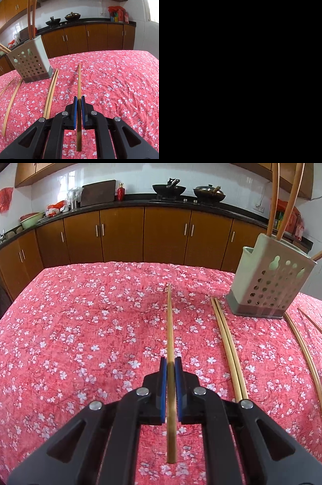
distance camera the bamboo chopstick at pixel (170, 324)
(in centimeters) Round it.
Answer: Approx. 16 cm.
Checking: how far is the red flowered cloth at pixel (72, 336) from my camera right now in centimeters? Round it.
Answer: Approx. 19 cm.
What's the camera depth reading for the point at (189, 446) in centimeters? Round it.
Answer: Approx. 11 cm.
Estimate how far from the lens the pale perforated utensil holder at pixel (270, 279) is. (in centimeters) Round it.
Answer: Approx. 18 cm.
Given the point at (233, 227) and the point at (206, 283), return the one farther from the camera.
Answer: The point at (233, 227).
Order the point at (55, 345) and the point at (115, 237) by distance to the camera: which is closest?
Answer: The point at (55, 345).
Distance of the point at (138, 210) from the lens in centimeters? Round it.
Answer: Approx. 96 cm.
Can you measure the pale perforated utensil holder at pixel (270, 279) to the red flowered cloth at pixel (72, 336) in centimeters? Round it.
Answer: Approx. 30 cm.
